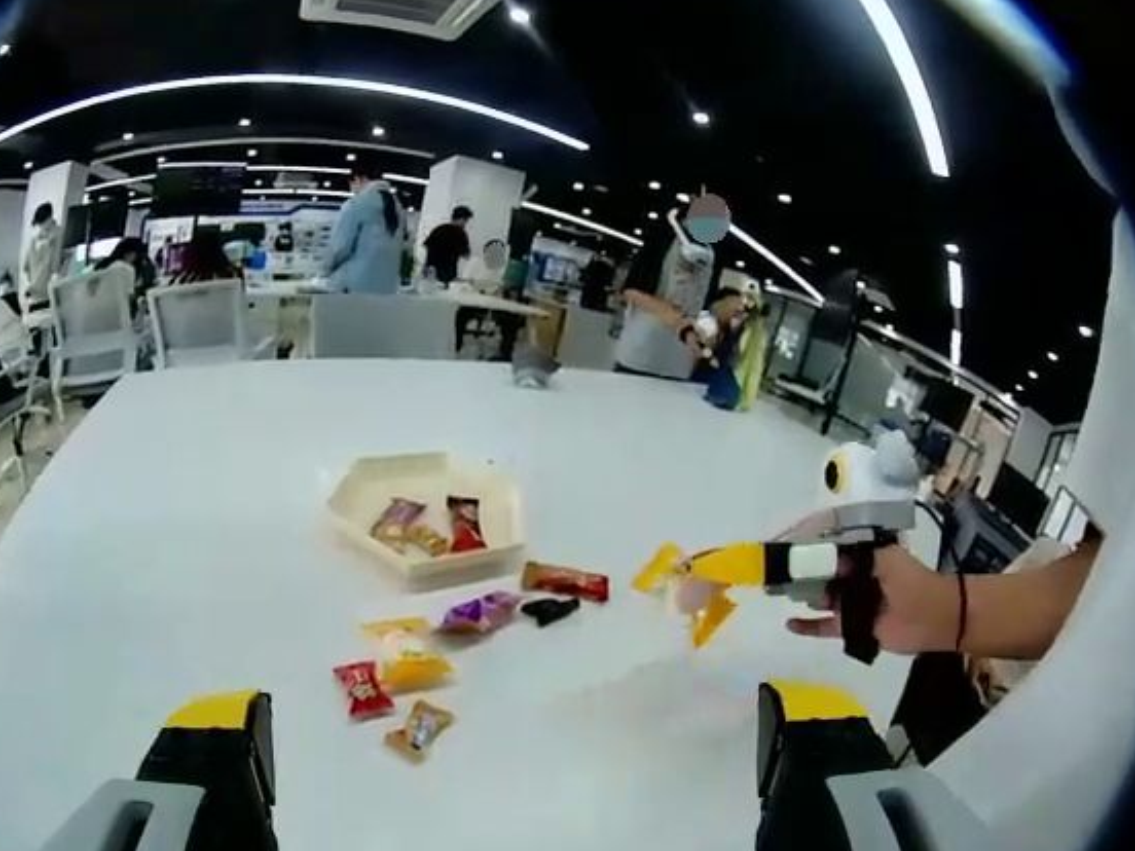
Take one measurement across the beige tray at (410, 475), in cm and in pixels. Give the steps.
Physical span ≈ 19.1 cm
Opposite edges: (335, 527), (520, 514)
Span in pixels = √((520 − 335)² + (527 − 514)²) = 185 px
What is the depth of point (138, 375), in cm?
70.5
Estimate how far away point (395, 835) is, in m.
0.18
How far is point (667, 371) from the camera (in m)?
1.56
